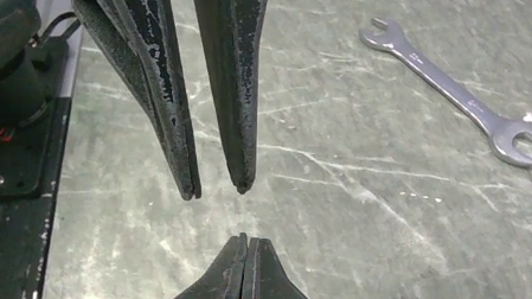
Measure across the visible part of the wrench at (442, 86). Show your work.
Real span: about 19.0 cm
Edge pixels: (366, 29), (513, 139)
Span in the image = sqrt((513 - 366)^2 + (139 - 29)^2) = 184 px
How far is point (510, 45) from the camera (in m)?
0.54
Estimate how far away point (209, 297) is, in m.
0.10
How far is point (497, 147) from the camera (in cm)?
45.5
